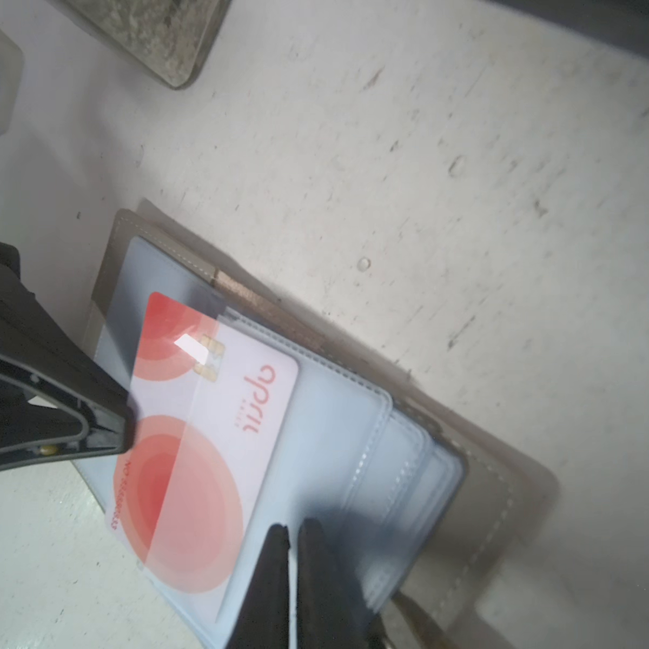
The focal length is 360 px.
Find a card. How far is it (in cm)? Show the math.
Position in the image: (211, 384)
Opposite edges: (146, 570), (227, 326)
Apparent size = sqrt((227 - 146)^2 + (570 - 326)^2) = 257 px
Real size: about 8.5 cm
Depth = focal length * real size / apparent size = 360 * 8.5 / 257 = 11.9 cm
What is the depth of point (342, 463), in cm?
9.0
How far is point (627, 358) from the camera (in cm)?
6.7
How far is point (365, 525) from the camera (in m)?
0.088
